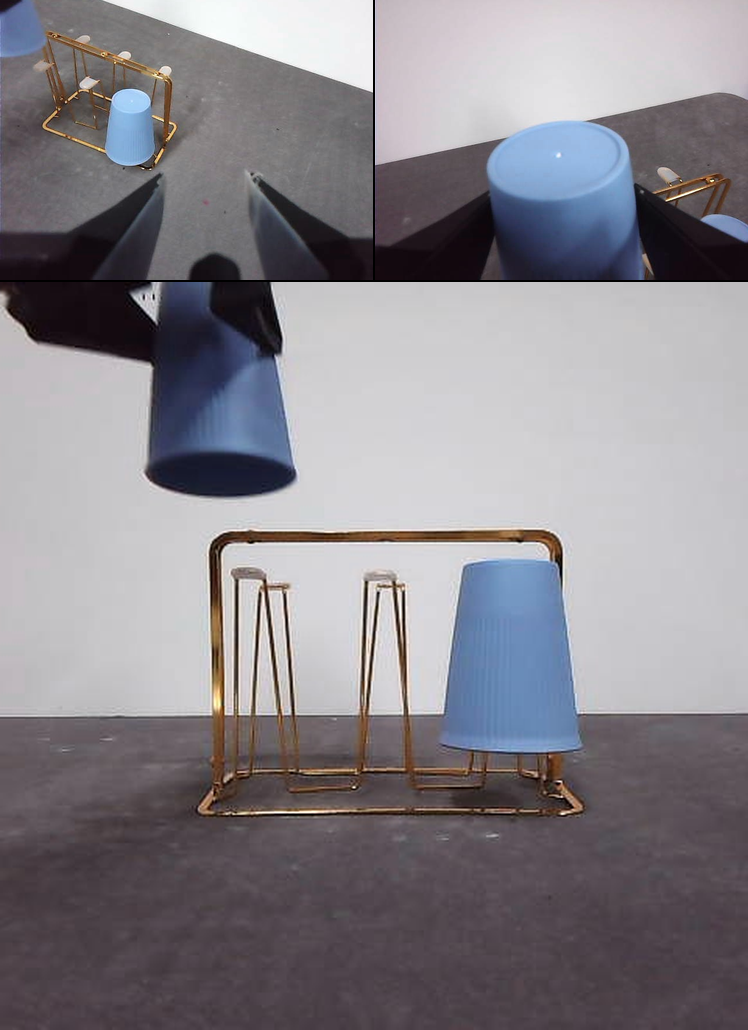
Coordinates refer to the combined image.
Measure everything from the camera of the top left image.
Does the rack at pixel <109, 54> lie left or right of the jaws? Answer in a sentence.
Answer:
With respect to the fingers, the rack at pixel <109, 54> is located on the left.
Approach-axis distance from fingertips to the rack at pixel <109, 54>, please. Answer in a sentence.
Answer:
The rack at pixel <109, 54> lies ahead of the gripper tips, along the gripper axis, by 354 millimetres.
